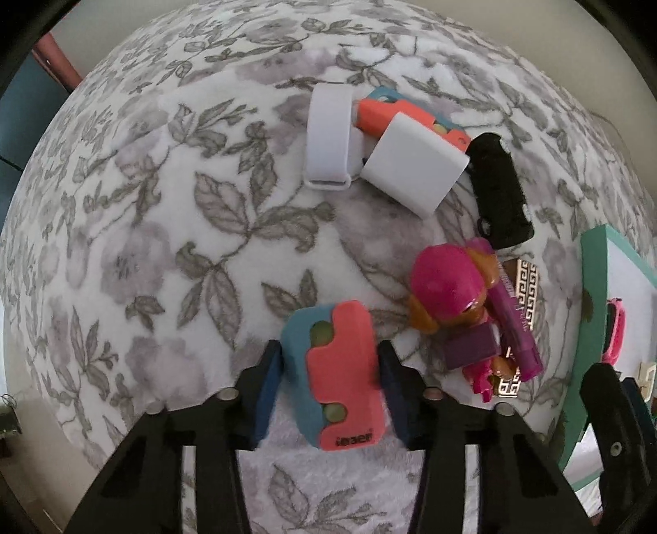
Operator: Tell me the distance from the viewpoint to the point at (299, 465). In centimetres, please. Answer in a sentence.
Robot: The point at (299, 465) has a depth from the camera of 11.6 centimetres.
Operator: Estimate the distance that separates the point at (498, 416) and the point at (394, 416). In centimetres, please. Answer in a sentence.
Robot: Measured in 3D, the distance from the point at (498, 416) to the point at (394, 416) is 3.8 centimetres.
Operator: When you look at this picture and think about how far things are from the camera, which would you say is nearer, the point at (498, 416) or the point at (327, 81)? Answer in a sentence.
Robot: Measured from the camera, the closer of the point at (498, 416) and the point at (327, 81) is the point at (498, 416).
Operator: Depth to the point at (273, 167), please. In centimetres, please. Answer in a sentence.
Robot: From the viewpoint of this photo, the point at (273, 167) is 13.9 centimetres away.
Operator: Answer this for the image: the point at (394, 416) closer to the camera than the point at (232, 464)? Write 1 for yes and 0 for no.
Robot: 0
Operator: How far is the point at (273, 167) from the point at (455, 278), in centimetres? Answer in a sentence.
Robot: The estimated distance from the point at (455, 278) to the point at (273, 167) is 11.7 centimetres.
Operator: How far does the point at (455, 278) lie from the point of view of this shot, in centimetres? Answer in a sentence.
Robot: The camera sees the point at (455, 278) at a depth of 9.5 centimetres.
